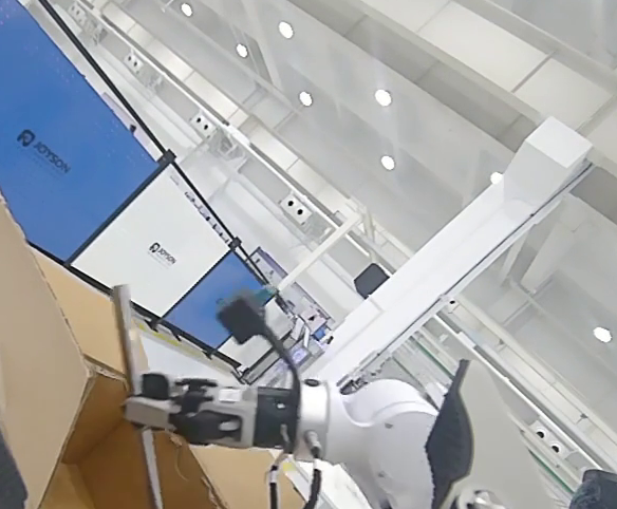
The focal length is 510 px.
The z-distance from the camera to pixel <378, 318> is 8.37 m.
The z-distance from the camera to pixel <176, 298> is 4.69 m.
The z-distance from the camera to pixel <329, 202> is 10.31 m.
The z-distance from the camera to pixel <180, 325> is 5.07 m.
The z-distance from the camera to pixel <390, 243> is 10.00 m.
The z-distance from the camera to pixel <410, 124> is 10.17 m.
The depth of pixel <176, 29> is 10.80 m.
